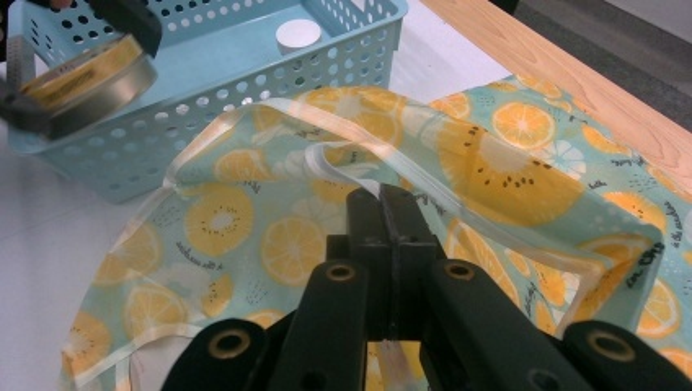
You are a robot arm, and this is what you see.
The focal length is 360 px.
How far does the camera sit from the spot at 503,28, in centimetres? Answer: It's roughly 43.1 centimetres from the lens.
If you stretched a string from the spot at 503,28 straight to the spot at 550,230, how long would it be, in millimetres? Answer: It's about 389 millimetres.
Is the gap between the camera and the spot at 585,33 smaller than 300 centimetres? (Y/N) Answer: Y
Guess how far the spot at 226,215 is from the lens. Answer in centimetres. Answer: Depth: 22.2 centimetres.
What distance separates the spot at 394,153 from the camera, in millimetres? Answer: I'd estimate 151 millimetres.
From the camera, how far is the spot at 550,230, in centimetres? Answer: It's 13.0 centimetres away.
